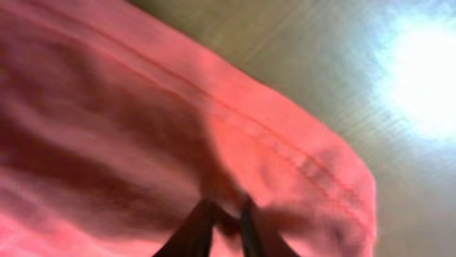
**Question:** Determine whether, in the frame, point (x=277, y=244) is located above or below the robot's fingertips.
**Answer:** below

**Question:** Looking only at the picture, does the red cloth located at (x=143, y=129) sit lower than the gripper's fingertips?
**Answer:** no

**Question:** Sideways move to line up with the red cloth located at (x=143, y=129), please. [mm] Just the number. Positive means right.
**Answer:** -30

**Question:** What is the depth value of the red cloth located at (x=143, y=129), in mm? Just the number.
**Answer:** 85

